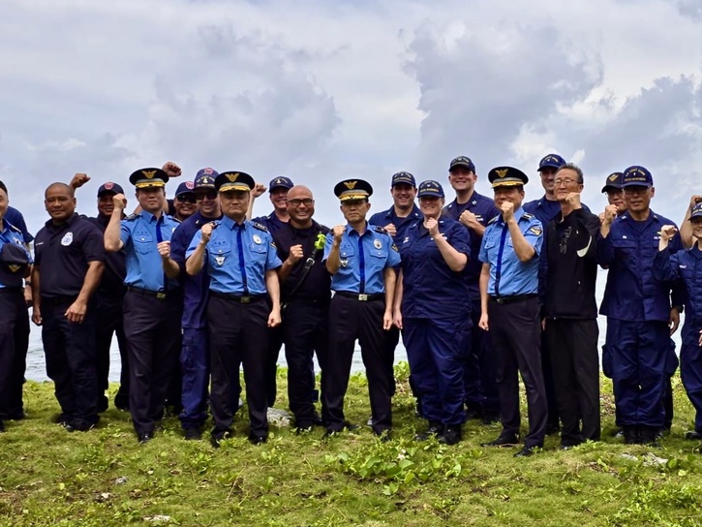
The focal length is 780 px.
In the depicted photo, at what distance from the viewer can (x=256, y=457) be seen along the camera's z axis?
252 inches

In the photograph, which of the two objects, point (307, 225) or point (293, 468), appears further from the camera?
point (307, 225)

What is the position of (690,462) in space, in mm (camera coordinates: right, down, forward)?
(2600, 1524, 6077)

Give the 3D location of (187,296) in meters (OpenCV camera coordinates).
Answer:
(-1.49, 0.30, 7.04)

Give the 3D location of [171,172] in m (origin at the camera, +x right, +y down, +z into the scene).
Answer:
(-1.97, -1.00, 8.48)

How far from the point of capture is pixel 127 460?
6352 millimetres

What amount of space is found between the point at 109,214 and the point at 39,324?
1.35 metres

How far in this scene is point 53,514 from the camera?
5205 millimetres

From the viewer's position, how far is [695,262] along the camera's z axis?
6.40 meters

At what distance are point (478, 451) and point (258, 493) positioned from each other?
1.95 m

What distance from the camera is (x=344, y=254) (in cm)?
696

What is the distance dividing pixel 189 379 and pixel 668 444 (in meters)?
4.32

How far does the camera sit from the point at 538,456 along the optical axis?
6406 millimetres

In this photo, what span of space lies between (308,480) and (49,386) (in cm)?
619

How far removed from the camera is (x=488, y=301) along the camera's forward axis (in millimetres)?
6798

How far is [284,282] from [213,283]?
28.2 inches

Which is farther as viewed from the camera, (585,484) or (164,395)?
(164,395)

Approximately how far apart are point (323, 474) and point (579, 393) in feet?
7.67

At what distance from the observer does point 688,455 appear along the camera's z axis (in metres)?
6.14

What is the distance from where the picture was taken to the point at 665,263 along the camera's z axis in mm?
6486
